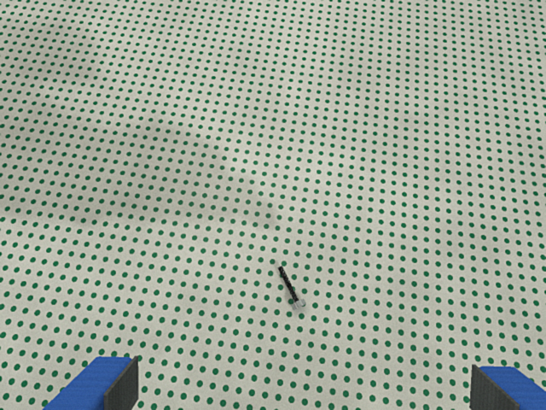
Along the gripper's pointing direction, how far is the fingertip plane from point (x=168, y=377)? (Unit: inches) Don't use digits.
four inches
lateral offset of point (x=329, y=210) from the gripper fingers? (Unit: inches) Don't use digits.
right one inch
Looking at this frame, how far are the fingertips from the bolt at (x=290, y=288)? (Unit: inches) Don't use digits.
five inches
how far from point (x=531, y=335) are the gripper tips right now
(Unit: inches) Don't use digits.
eight inches
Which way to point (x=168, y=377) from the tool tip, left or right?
left
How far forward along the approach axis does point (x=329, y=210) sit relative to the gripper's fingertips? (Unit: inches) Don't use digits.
six inches
